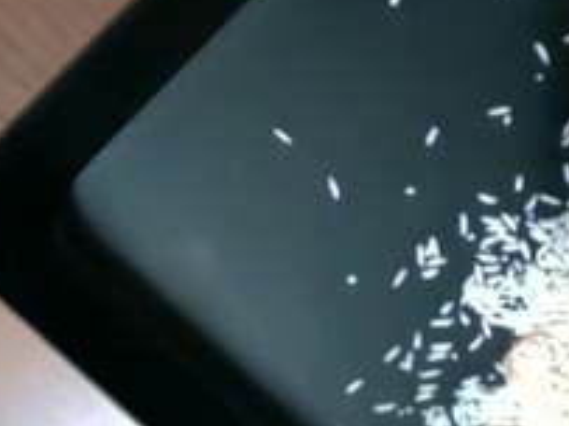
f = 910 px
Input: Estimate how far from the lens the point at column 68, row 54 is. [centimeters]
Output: about 29.7 cm
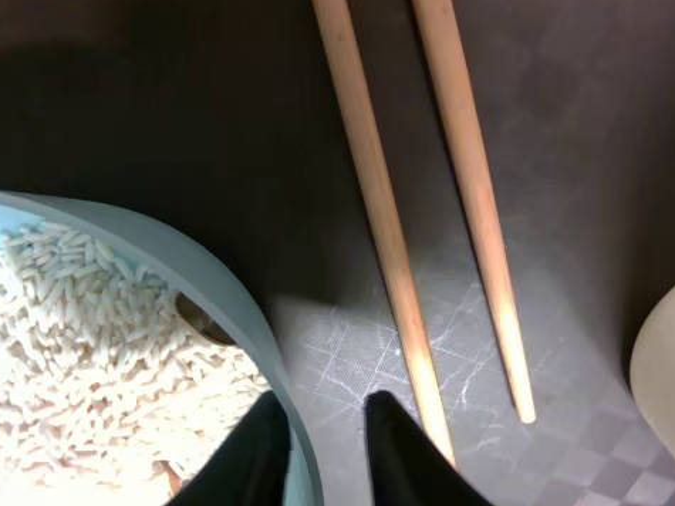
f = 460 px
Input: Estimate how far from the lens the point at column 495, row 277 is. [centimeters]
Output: about 11.6 cm
